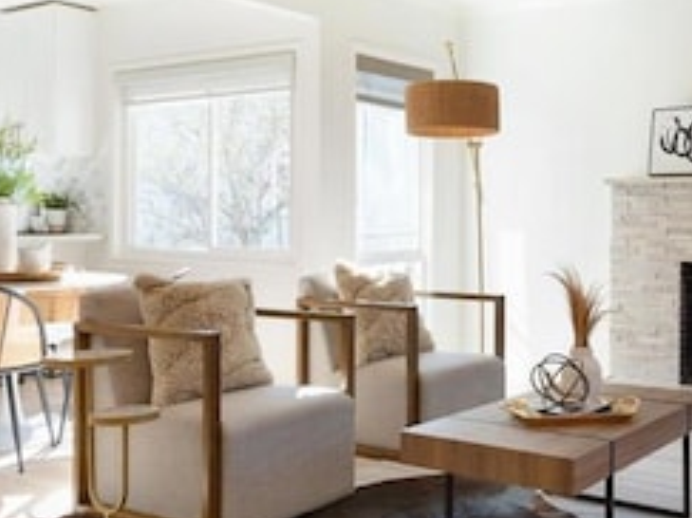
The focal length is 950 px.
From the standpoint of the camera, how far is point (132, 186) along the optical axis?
22.8 ft

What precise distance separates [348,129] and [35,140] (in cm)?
245

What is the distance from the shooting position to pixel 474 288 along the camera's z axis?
22.0 ft

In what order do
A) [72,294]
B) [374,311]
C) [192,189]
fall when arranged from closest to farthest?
[374,311]
[72,294]
[192,189]

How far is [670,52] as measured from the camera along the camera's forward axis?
574 centimetres

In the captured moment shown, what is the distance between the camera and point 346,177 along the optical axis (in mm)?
5801

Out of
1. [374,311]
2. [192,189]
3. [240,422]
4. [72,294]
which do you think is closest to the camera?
[240,422]

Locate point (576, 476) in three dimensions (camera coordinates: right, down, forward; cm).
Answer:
(67, 63, 268)

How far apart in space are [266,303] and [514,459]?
3.46 metres

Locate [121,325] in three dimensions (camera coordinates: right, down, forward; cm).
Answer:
(-78, 24, 360)

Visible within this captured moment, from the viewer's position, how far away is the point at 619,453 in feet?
9.45

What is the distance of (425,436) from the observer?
304 cm

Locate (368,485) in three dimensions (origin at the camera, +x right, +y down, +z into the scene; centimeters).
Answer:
(11, 94, 404)

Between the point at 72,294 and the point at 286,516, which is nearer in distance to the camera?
the point at 286,516

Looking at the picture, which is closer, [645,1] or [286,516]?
[286,516]

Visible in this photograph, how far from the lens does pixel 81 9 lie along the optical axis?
6962 mm

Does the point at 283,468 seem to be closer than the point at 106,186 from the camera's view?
Yes

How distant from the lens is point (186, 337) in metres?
3.38

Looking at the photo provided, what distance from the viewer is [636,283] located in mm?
5661

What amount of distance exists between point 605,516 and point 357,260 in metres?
3.15

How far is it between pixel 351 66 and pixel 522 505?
10.2ft

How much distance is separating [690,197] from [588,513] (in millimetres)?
2612

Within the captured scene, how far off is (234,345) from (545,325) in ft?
10.2
